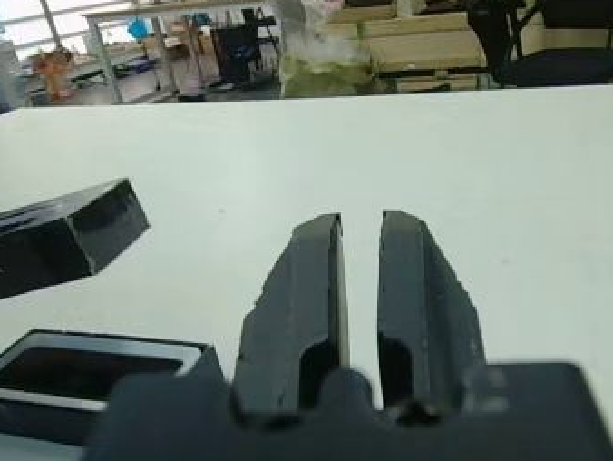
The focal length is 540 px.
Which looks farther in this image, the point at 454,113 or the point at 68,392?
the point at 454,113

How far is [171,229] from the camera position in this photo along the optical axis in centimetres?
43.2

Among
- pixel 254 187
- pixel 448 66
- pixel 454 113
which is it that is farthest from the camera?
pixel 448 66

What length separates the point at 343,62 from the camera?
247.2 cm

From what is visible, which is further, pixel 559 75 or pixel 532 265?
pixel 559 75

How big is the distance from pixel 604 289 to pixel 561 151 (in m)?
0.222

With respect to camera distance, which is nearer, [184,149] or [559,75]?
[184,149]

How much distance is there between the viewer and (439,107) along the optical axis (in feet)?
2.076

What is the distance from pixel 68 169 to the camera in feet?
2.073

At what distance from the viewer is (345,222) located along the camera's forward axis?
0.391 metres

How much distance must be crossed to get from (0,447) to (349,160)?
360 millimetres

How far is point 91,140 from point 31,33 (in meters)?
4.307

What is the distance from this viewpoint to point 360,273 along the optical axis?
326mm

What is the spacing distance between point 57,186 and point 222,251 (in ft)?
0.917

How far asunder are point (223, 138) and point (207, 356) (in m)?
0.441

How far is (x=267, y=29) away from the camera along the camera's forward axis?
3.957 metres

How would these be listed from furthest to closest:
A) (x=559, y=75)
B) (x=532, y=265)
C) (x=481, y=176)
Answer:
(x=559, y=75) → (x=481, y=176) → (x=532, y=265)

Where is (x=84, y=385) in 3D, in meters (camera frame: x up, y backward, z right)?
(-0.067, -0.240, -0.095)

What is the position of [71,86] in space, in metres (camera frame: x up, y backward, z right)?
(1.052, -4.177, -1.707)

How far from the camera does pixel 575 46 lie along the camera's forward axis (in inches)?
86.01

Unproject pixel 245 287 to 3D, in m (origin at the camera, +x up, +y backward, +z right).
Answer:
(-0.035, -0.330, -0.036)

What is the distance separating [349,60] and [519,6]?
76.1 centimetres

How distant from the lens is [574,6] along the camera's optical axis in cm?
202.4
